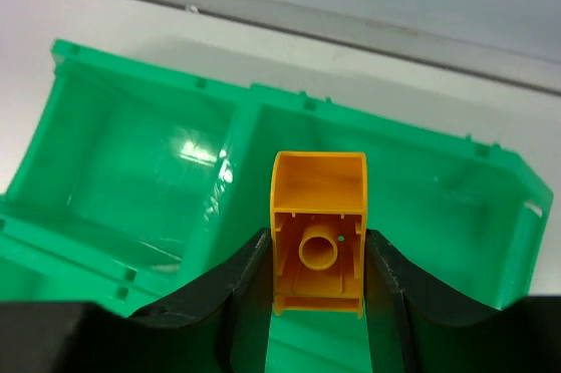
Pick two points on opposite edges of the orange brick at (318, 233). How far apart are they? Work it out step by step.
True span ≈ 5.6 cm
Edges: (318, 151), (318, 310)
Span in the image = 310 - 151 = 159 px
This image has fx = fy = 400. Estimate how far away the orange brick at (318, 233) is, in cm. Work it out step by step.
Distance from the camera = focal length × true span / span in the image = 400 × 5.6 / 159 = 14.1 cm
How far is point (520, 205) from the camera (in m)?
0.217
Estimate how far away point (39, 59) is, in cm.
33.9
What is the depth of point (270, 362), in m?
0.188
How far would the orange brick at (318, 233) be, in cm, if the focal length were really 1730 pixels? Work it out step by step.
Distance from the camera = focal length × true span / span in the image = 1730 × 5.6 / 159 = 60.9 cm
